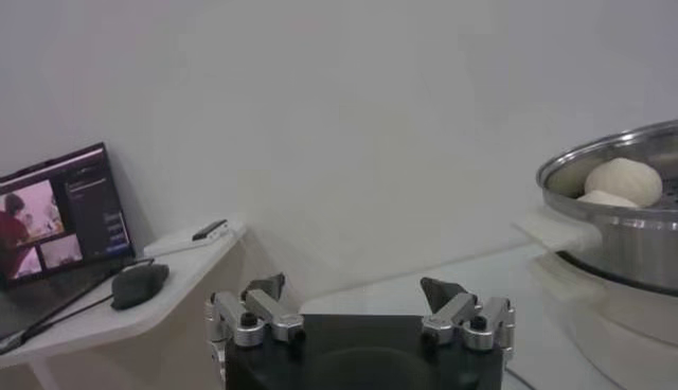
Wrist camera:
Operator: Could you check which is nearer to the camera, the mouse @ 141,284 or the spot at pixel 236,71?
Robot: the mouse @ 141,284
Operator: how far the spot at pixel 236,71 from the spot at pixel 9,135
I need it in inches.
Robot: 21.5 inches
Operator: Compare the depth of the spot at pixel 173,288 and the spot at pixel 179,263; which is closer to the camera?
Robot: the spot at pixel 173,288
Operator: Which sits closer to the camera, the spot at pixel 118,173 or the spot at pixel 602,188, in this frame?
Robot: the spot at pixel 602,188
